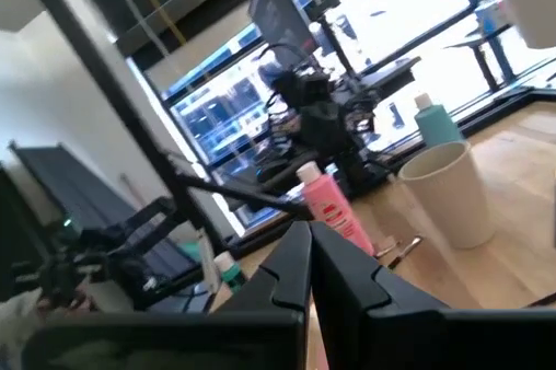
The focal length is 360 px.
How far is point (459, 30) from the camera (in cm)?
344.4
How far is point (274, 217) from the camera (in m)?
0.933
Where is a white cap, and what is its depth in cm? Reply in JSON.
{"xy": [309, 172], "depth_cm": 49.5}
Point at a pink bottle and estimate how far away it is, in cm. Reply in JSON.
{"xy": [328, 205], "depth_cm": 49.1}
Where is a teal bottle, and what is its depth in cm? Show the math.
Pixel: (440, 133)
Edge pixels: (419, 128), (447, 114)
Span in pixels = √((447 − 419)² + (128 − 114)²) = 31 px
Physical span ≈ 4.2 cm
Depth = focal length × physical span / span in pixels = 360 × 4.2 / 31 = 48.8 cm
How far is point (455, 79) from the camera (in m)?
3.510
